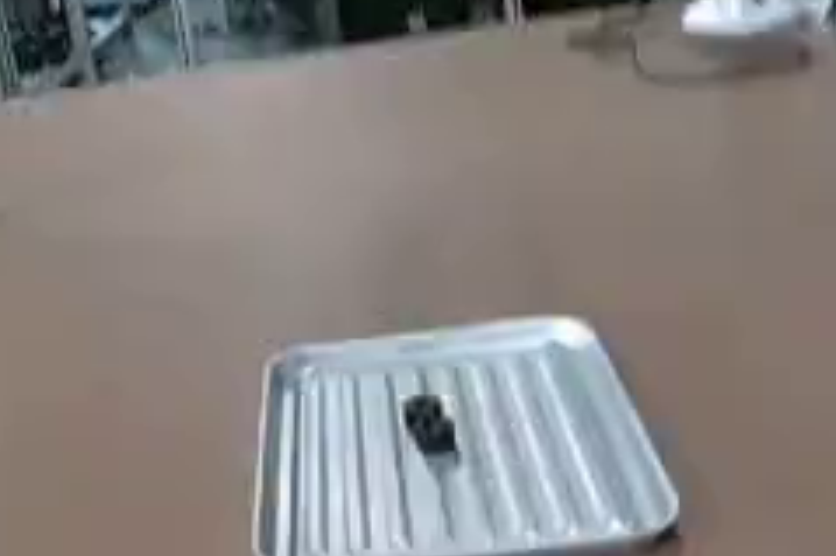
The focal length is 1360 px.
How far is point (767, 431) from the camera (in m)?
0.691
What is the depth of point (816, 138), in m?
1.142
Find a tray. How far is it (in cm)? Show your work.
Location: (484, 442)
Endpoints: (259, 467), (646, 432)
Size in the image = √((646 − 259)² + (467 − 432)²) = 389 px
Physical size ≈ 20.1 cm
Distance = focal length × physical size ÷ size in the image = 1360 × 20.1 ÷ 389 = 70.3 cm
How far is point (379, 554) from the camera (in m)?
0.629
